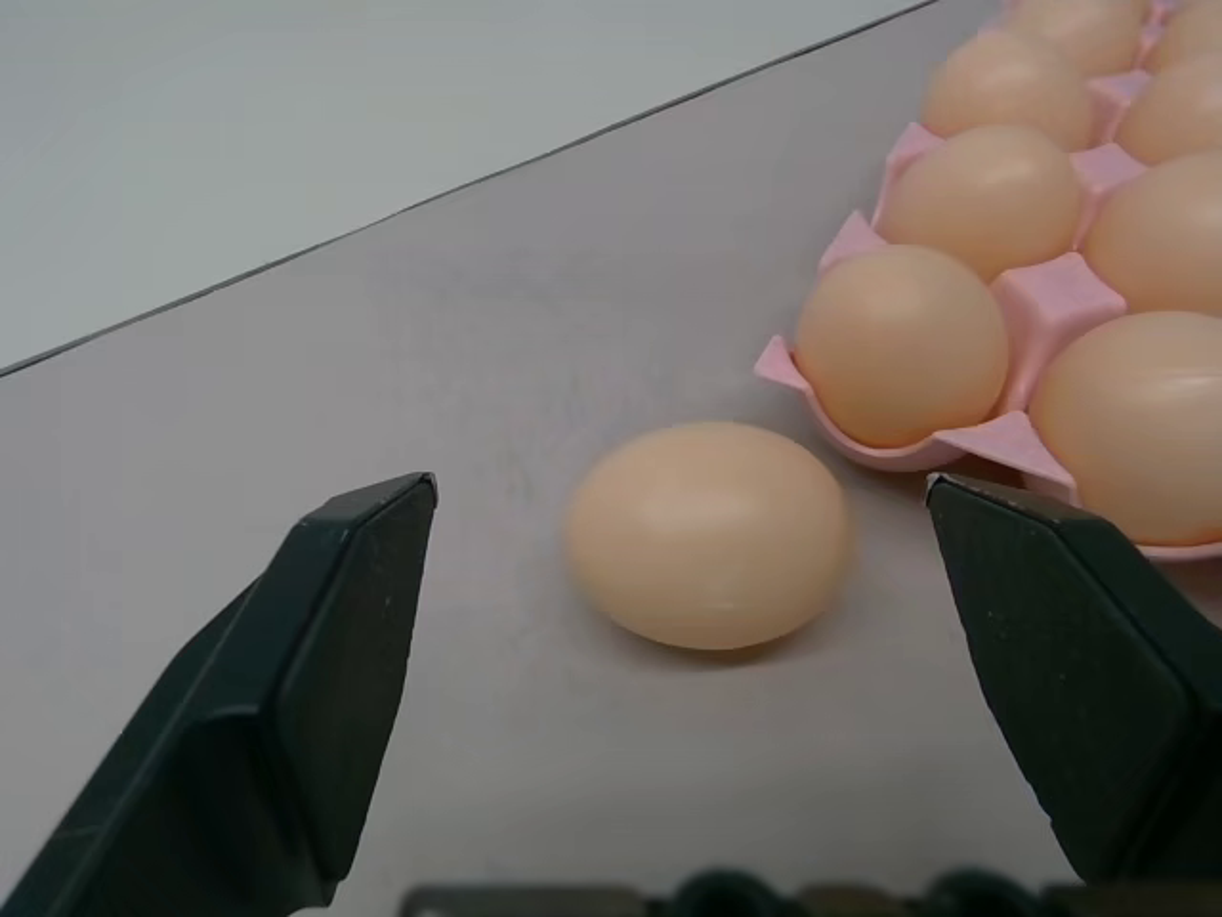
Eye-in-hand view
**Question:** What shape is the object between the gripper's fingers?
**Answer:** A rounded oval

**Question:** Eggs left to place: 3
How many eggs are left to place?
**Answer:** There are 3 eggs left to place.

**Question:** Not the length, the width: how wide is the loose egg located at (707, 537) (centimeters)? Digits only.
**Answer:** 4.7

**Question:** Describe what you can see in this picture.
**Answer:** Two dark gripper fingers sit on either side of a light brown egg on a grey surface, with more eggs in a pink tray at the upper right.

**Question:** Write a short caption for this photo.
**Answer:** A gripper is open around a single egg beside a pink tray of eggs.

